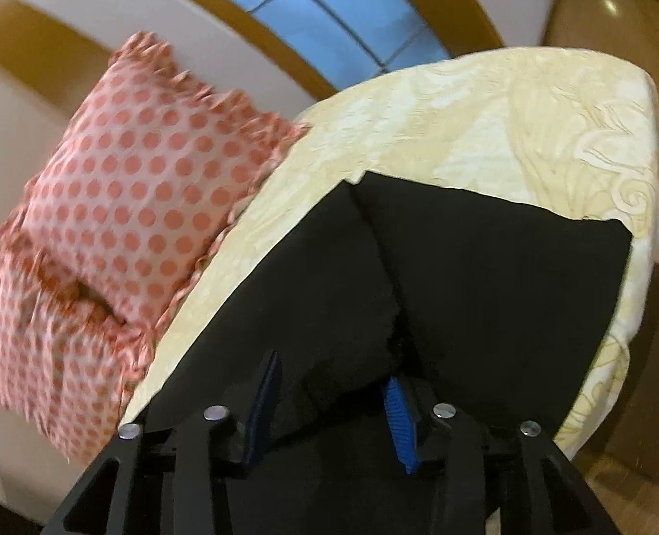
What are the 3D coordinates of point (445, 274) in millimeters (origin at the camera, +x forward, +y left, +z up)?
(123, -51, -3)

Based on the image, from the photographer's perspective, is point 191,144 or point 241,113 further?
point 241,113

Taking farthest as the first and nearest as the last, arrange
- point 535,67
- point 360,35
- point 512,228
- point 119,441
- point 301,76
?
point 360,35, point 301,76, point 535,67, point 512,228, point 119,441

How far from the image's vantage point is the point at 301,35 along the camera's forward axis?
844mm

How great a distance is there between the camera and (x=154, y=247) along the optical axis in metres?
0.385

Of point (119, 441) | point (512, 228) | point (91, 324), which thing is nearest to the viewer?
point (119, 441)

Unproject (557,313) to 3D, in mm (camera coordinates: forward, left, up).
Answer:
(81, -80, -15)

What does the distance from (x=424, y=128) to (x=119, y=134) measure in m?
0.426

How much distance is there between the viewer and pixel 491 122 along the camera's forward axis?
0.154 meters

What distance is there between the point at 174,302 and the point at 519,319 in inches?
17.72

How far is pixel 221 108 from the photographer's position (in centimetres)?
42.9

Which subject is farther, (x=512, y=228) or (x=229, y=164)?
(x=229, y=164)

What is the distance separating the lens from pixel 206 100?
43.3cm

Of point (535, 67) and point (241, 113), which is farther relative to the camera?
point (241, 113)

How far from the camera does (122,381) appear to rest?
0.409m

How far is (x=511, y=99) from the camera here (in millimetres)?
151

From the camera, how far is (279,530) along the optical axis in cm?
8.6

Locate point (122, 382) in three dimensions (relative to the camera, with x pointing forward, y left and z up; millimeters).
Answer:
(410, 374, -203)

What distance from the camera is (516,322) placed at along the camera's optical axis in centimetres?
9.1

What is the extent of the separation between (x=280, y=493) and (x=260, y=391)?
0.057 meters

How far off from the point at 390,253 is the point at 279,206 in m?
0.191

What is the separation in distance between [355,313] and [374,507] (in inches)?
3.50

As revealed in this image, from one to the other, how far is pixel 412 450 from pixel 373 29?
1411mm
